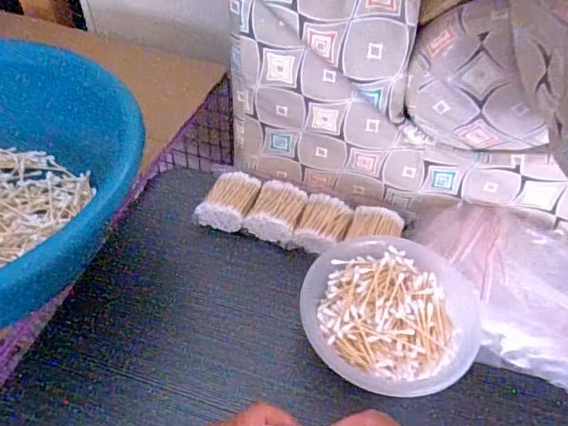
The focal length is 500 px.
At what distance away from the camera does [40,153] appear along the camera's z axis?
65.2cm

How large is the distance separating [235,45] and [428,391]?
38.6 centimetres

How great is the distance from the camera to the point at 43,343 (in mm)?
505

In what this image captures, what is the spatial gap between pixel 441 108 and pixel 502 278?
7.51 inches

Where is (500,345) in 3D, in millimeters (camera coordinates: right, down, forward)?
(220, 135, 513)

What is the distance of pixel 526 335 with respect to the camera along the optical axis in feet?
1.677

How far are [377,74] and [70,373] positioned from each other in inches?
17.08

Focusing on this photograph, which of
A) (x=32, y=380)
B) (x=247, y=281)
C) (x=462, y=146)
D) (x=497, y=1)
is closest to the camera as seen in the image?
(x=497, y=1)

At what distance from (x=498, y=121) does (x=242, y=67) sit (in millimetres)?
271

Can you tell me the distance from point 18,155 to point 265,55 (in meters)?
0.359

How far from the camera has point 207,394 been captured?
0.551 metres

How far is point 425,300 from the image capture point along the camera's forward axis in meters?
0.495

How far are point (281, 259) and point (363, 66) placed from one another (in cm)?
25.7

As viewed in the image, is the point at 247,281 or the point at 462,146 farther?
the point at 247,281

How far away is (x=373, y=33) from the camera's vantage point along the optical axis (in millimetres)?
463

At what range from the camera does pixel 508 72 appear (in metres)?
0.471

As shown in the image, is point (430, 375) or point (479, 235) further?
point (479, 235)

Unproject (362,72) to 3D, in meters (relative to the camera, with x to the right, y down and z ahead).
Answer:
(0.076, -0.136, 0.485)

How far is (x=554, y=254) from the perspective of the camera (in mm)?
545

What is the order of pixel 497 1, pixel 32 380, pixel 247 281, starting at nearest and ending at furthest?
pixel 497 1, pixel 32 380, pixel 247 281

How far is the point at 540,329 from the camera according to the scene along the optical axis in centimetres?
51.2

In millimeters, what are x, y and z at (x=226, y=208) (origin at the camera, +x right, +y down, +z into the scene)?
(-70, -5, 602)

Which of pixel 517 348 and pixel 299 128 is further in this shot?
pixel 299 128
